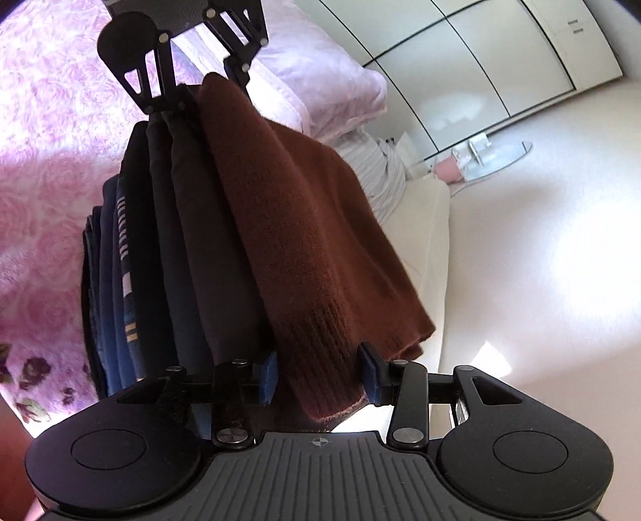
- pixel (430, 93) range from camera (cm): 195
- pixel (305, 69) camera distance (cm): 76
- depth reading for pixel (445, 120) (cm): 205
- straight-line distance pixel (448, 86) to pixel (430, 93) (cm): 17
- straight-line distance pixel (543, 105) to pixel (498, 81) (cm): 43
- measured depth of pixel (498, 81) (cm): 166
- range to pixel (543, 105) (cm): 159
